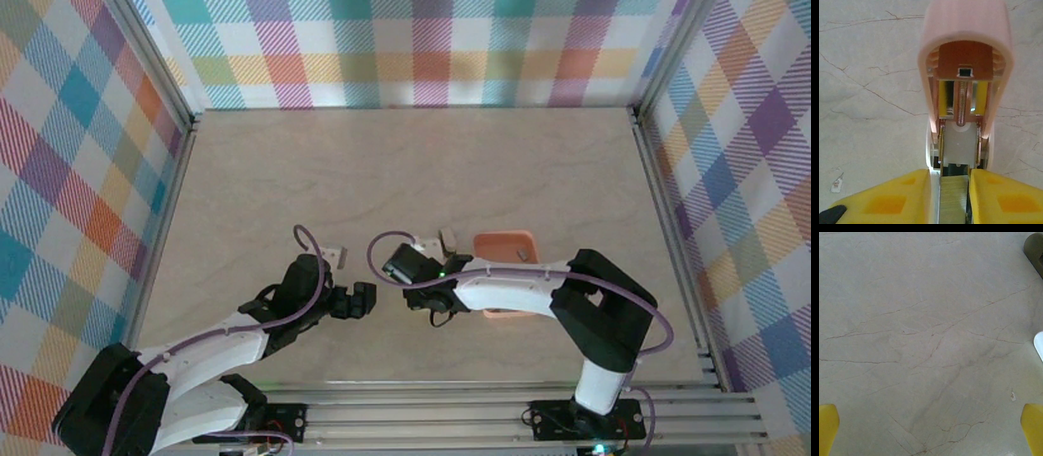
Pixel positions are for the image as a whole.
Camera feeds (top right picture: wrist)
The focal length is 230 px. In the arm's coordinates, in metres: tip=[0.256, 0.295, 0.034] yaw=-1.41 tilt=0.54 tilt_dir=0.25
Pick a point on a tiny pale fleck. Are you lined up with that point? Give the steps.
Tiny pale fleck: pixel (836, 187)
Going straight down, the gripper lands at: (950, 180)
Offset right in the image ≈ -0.060 m
Offset up in the image ≈ -0.010 m
Image right, in the arm's axes = (cos(yaw), sin(yaw)) = (cos(-1.41), sin(-1.41)) = (0.160, -0.987)
Image up, in the arm's axes = (-sin(yaw), cos(yaw)) = (0.987, 0.160)
Move = offset right × image right + offset up × image up = -0.060 × (0.160, -0.987) + (-0.010) × (0.987, 0.160) = (-0.019, 0.058) m
New position = tip + move = (0.256, 0.295) + (-0.019, 0.058) = (0.237, 0.353) m
Length of the move = √((-0.019)² + 0.058²) = 0.061 m
Lined up (within 0.02 m)? 0.061 ≥ 0.02, so no
